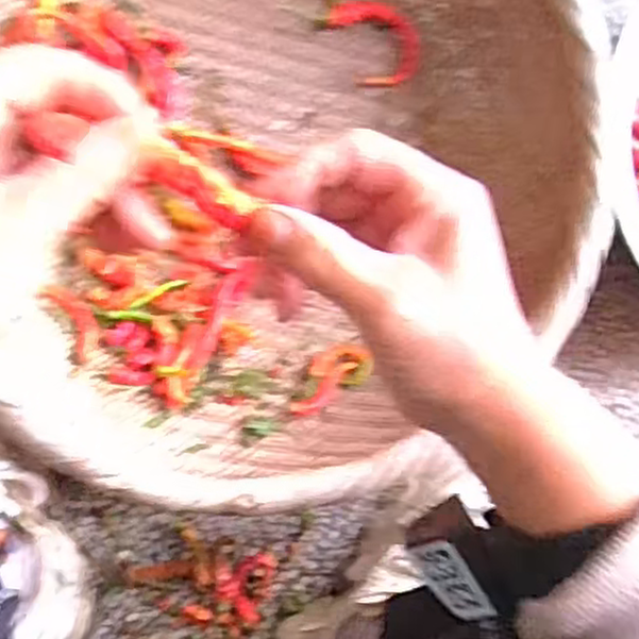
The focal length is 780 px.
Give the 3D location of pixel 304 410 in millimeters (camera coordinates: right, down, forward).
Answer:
(-12, 73, 624)

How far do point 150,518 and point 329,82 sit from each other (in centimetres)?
39.6

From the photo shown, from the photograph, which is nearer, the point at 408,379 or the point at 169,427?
the point at 408,379

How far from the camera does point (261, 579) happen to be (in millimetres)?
637

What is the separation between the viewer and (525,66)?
2.024 ft

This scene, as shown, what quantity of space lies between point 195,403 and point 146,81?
0.26 m

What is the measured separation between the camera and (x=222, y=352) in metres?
0.64

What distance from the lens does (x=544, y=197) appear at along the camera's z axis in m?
0.60

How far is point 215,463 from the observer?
582 millimetres

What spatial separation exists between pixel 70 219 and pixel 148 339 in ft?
1.28

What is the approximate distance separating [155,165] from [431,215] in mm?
92

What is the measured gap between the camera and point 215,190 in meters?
0.26

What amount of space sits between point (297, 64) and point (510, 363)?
462 millimetres

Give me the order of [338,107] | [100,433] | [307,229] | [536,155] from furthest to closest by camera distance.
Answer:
1. [338,107]
2. [536,155]
3. [100,433]
4. [307,229]

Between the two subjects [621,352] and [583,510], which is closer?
[583,510]

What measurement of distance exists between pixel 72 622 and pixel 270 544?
0.548 feet

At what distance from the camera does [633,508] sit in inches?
10.47

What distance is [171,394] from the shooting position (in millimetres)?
593

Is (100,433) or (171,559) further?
(171,559)

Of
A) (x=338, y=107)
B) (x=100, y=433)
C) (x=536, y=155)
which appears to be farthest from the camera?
(x=338, y=107)

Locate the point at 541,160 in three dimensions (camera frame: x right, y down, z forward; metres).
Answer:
(0.168, -0.120, 0.605)

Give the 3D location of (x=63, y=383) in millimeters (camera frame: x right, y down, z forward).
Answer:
(-189, 47, 569)

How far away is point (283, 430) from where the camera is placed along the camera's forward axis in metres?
0.61
